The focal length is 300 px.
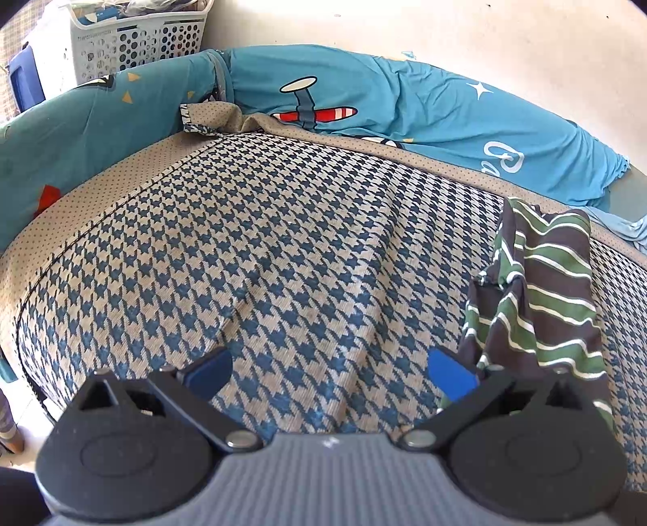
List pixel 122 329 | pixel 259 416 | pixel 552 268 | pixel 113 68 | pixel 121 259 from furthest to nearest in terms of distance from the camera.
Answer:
pixel 113 68 → pixel 552 268 → pixel 121 259 → pixel 122 329 → pixel 259 416

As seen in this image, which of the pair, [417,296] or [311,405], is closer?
[311,405]

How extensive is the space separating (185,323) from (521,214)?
16.40 inches

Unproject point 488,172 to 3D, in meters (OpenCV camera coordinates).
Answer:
(0.275, -0.185, 0.449)

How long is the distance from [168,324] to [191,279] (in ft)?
0.165

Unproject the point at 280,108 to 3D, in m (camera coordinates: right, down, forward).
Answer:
(-0.098, -0.333, 0.516)

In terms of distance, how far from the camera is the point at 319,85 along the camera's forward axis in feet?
1.582

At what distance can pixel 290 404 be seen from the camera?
0.189 meters

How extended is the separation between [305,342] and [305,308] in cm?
3.3

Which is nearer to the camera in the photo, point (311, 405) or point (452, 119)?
point (311, 405)

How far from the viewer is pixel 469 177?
0.453m

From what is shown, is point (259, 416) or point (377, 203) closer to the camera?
point (259, 416)

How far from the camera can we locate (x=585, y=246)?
30.3 centimetres

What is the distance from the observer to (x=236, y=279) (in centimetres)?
25.9

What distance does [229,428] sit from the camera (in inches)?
2.47

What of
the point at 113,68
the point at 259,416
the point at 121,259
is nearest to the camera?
the point at 259,416

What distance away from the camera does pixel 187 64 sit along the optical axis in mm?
405

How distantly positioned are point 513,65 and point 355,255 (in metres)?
0.522

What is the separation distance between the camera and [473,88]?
40.9cm

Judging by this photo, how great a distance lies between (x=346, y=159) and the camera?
0.456m

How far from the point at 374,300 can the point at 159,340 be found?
0.180 metres

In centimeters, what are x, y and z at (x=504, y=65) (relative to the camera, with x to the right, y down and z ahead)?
(33.8, -41.5, 40.2)

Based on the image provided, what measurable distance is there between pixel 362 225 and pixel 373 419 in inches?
8.60
